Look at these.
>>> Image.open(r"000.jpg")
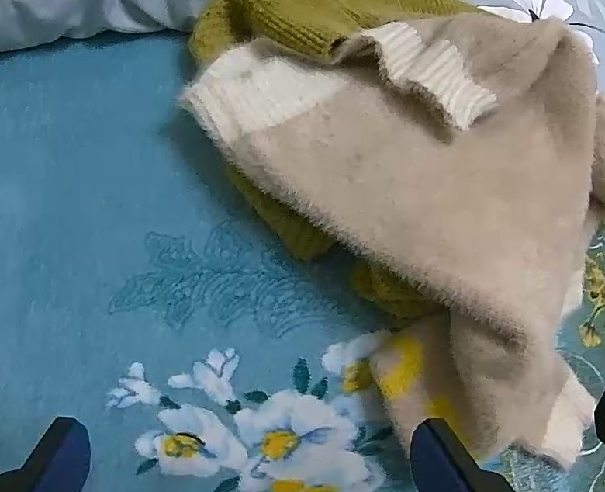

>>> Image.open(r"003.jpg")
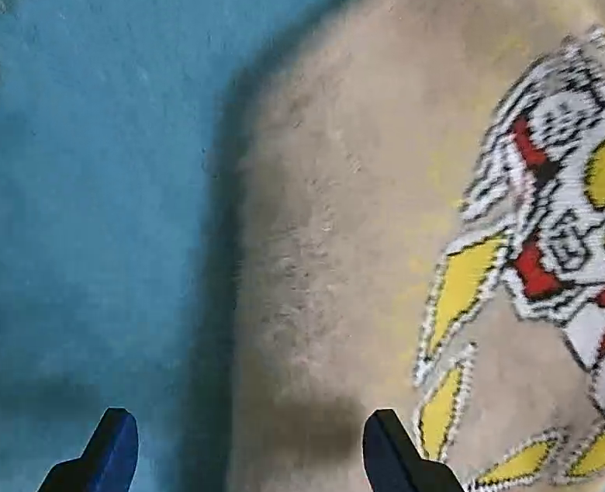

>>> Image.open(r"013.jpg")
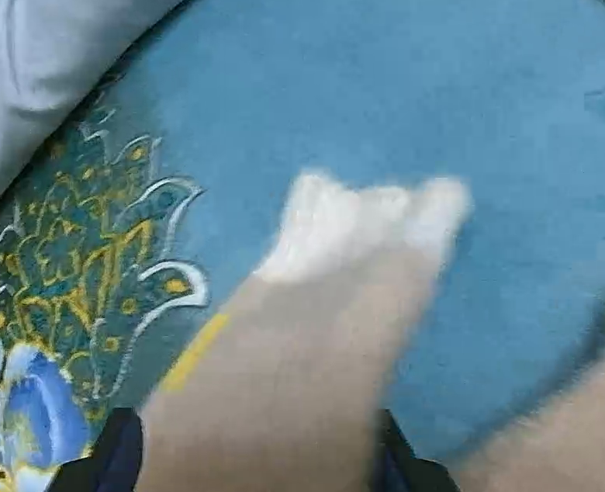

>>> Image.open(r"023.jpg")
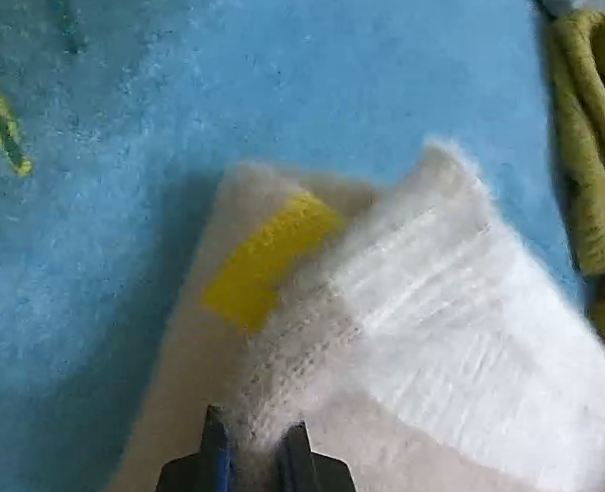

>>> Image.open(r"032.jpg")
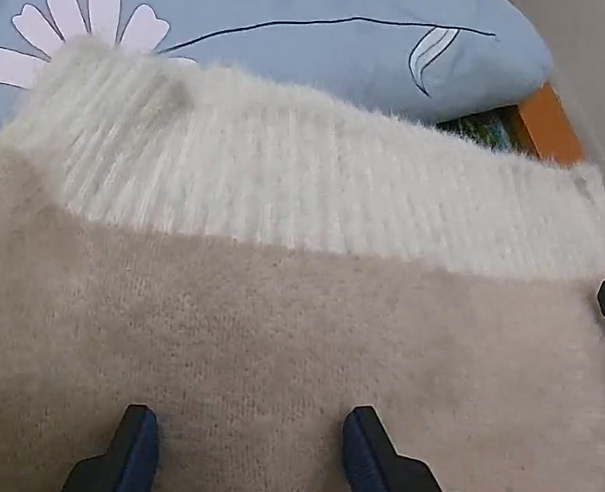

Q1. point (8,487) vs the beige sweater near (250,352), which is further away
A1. the beige sweater near (250,352)

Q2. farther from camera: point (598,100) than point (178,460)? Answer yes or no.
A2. yes

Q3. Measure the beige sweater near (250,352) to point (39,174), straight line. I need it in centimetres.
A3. 8.2 centimeters

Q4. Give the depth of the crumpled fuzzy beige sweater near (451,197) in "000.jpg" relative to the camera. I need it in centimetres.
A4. 30.9 centimeters

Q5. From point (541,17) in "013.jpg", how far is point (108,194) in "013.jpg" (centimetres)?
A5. 23.0 centimeters

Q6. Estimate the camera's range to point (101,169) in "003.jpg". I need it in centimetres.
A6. 12.3 centimeters

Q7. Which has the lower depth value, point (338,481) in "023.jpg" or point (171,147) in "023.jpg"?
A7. point (338,481) in "023.jpg"

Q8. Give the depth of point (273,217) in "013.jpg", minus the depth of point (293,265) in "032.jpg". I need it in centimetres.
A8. 5.4 centimeters

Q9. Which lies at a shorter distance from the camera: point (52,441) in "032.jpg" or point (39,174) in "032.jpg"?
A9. point (52,441) in "032.jpg"

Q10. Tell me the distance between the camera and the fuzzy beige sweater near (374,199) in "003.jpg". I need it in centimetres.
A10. 14.5 centimeters

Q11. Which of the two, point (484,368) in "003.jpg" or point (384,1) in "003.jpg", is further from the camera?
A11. point (484,368) in "003.jpg"

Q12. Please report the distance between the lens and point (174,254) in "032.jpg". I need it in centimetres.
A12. 13.3 centimeters

